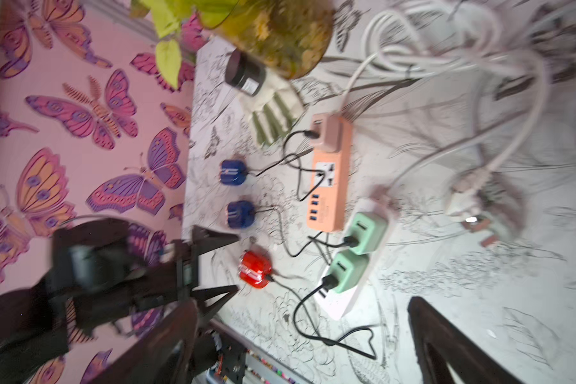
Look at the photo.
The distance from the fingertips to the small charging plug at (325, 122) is 0.221 m.
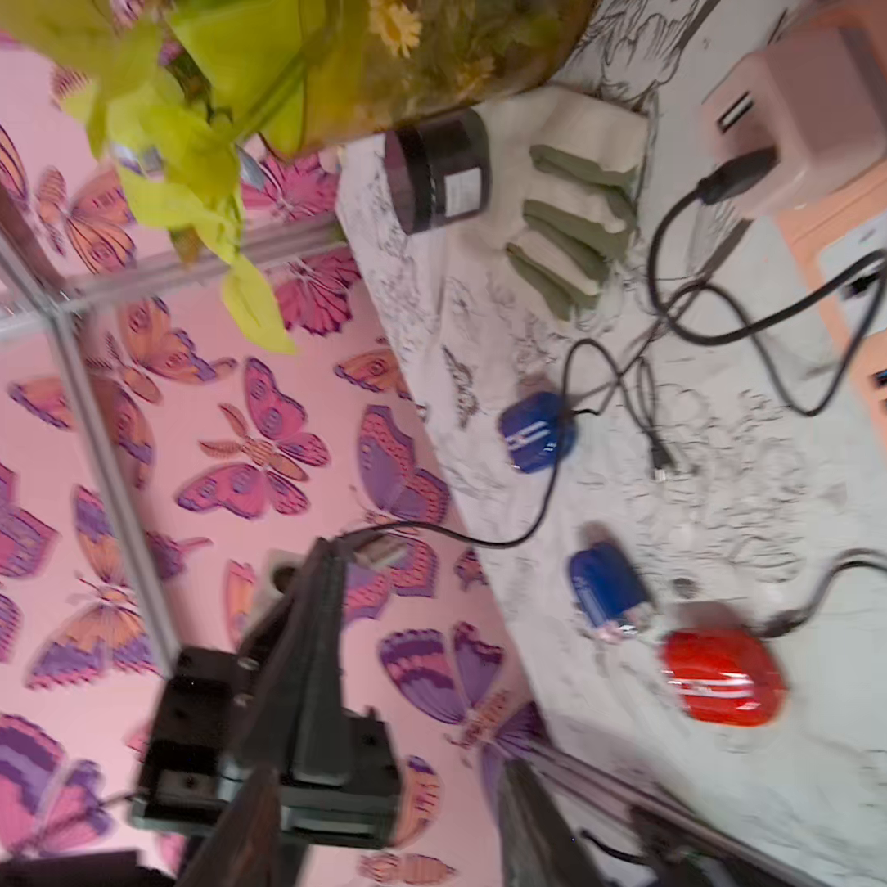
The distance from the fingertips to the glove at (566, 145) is 0.337 m.
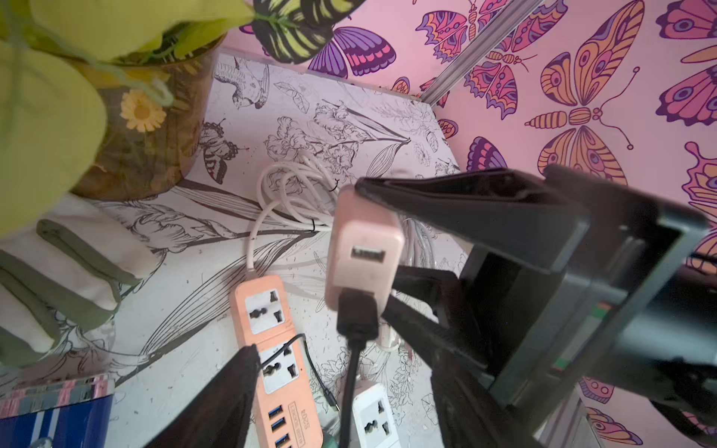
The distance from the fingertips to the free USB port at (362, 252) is 0.039 m.
